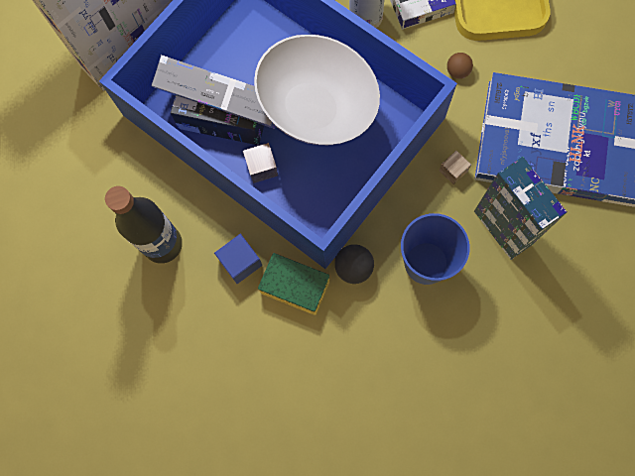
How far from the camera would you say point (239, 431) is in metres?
1.039

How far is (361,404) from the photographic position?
104.4 cm

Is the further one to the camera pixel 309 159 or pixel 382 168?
pixel 309 159

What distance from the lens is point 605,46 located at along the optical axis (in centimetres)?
116.6

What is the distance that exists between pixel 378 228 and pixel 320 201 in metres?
0.095

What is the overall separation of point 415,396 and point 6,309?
0.606m

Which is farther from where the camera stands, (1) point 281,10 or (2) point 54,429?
(1) point 281,10

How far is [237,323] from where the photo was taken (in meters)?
1.076

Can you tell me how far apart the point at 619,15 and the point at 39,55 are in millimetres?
926

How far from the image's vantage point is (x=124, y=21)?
107.7 centimetres

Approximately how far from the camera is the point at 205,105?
3.582 feet

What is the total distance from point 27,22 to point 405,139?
658 millimetres

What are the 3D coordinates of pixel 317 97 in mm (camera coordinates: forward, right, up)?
(1064, -1, 201)

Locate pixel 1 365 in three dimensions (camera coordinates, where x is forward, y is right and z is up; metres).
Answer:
(1.072, -0.455, -0.184)

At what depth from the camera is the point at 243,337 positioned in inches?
42.17

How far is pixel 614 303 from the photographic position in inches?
42.02

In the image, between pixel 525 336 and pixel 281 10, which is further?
pixel 281 10
